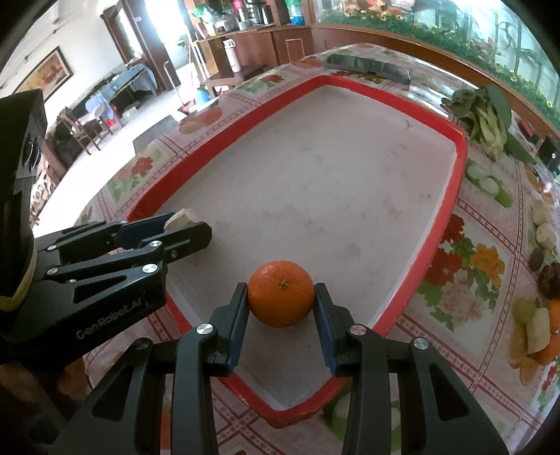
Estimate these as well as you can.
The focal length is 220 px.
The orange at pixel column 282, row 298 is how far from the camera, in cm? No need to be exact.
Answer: Around 10 cm.
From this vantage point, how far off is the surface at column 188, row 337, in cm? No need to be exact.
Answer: About 7 cm.
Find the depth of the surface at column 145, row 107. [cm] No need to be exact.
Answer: Somewhere near 247 cm.
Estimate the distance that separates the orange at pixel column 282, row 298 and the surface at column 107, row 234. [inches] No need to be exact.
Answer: 5 in
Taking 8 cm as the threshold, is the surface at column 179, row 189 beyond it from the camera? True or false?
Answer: True
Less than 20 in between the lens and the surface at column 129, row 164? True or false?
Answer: True
